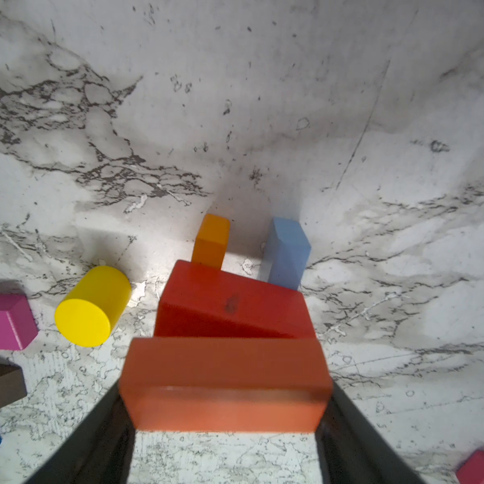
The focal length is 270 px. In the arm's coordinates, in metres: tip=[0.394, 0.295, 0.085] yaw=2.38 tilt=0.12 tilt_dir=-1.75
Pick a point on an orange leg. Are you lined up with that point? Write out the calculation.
Orange leg: pixel (210, 241)
Where the gripper would land: (224, 387)
Gap right in the picture ≈ -0.009 m
Gap up in the picture ≈ 0.036 m
Picture right, in the arm's axes = (cos(yaw), sin(yaw)) = (cos(2.38), sin(2.38)) = (-0.724, 0.690)
Picture up, in the arm's axes = (-sin(yaw), cos(yaw)) = (-0.690, -0.724)
Move = gap right * picture right + gap up * picture up = -0.009 * (-0.724, 0.690) + 0.036 * (-0.690, -0.724) = (-0.018, -0.032) m
Target = tip + move = (0.394, 0.295) + (-0.018, -0.032) = (0.376, 0.263) m
Distance to move = sqrt((-0.018)^2 + (-0.032)^2) = 0.037 m
Lined up (within 0.02 m)? 0.037 >= 0.02, so no
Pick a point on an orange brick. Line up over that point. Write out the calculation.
Orange brick: pixel (224, 377)
Where the gripper would land: (224, 387)
Gap right in the picture ≈ 0.001 m
Gap up in the picture ≈ 0.019 m
Picture right, in the arm's axes = (cos(yaw), sin(yaw)) = (cos(2.38), sin(2.38)) = (-0.724, 0.690)
Picture up, in the arm's axes = (-sin(yaw), cos(yaw)) = (-0.690, -0.724)
Move = gap right * picture right + gap up * picture up = 0.001 * (-0.724, 0.690) + 0.019 * (-0.690, -0.724) = (-0.014, -0.013) m
Target = tip + move = (0.394, 0.295) + (-0.014, -0.013) = (0.380, 0.282) m
Distance to move = sqrt((-0.014)^2 + (-0.013)^2) = 0.019 m
Lined up already (within 0.02 m)? 0.019 < 0.02, so yes
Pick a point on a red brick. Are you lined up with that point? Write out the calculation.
Red brick: pixel (228, 301)
Where the gripper would land: (224, 387)
Gap right in the picture ≈ 0.000 m
Gap up in the picture ≈ 0.020 m
Picture right, in the arm's axes = (cos(yaw), sin(yaw)) = (cos(2.38), sin(2.38)) = (-0.724, 0.690)
Picture up, in the arm's axes = (-sin(yaw), cos(yaw)) = (-0.690, -0.724)
Move = gap right * picture right + gap up * picture up = 0.000 * (-0.724, 0.690) + 0.020 * (-0.690, -0.724) = (-0.014, -0.014) m
Target = tip + move = (0.394, 0.295) + (-0.014, -0.014) = (0.380, 0.281) m
Distance to move = sqrt((-0.014)^2 + (-0.014)^2) = 0.01980 m
Lined up (within 0.02 m)? 0.01980 < 0.02, so yes
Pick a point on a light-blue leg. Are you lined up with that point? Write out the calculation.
Light-blue leg: pixel (287, 251)
Where the gripper would land: (224, 387)
Gap right in the picture ≈ 0.025 m
Gap up in the picture ≈ 0.032 m
Picture right, in the arm's axes = (cos(yaw), sin(yaw)) = (cos(2.38), sin(2.38)) = (-0.724, 0.690)
Picture up, in the arm's axes = (-sin(yaw), cos(yaw)) = (-0.690, -0.724)
Move = gap right * picture right + gap up * picture up = 0.025 * (-0.724, 0.690) + 0.032 * (-0.690, -0.724) = (-0.040, -0.006) m
Target = tip + move = (0.394, 0.295) + (-0.040, -0.006) = (0.354, 0.289) m
Distance to move = sqrt((-0.040)^2 + (-0.006)^2) = 0.040 m
Lined up (within 0.02 m)? 0.040 >= 0.02, so no
